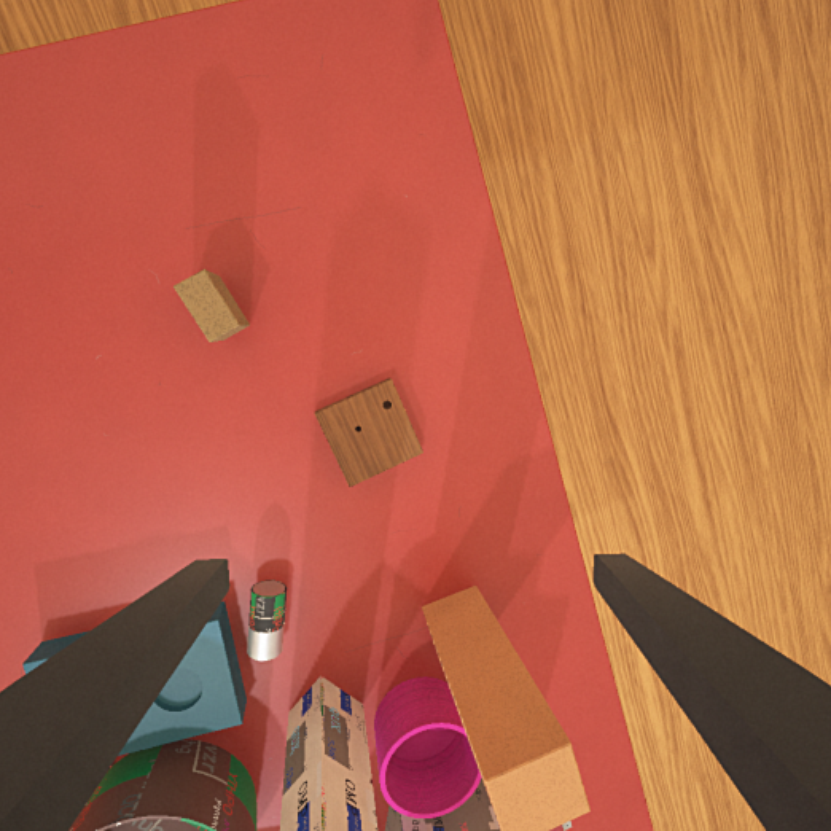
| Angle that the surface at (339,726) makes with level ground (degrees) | 90 |
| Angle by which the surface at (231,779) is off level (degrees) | 84 |
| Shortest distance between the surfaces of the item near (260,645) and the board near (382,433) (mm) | 89 |
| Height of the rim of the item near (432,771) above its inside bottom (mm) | 49 |
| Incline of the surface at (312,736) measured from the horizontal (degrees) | 90 |
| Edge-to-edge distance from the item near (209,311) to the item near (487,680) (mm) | 260 |
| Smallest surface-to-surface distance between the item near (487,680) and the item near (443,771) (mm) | 21 |
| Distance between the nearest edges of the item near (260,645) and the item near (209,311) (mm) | 183 |
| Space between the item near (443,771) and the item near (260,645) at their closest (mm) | 99 |
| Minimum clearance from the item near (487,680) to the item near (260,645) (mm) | 108 |
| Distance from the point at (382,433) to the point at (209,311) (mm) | 147 |
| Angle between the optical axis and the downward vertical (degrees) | 14 |
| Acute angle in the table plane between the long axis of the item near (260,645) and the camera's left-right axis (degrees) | 84 |
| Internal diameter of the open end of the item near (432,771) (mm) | 72 |
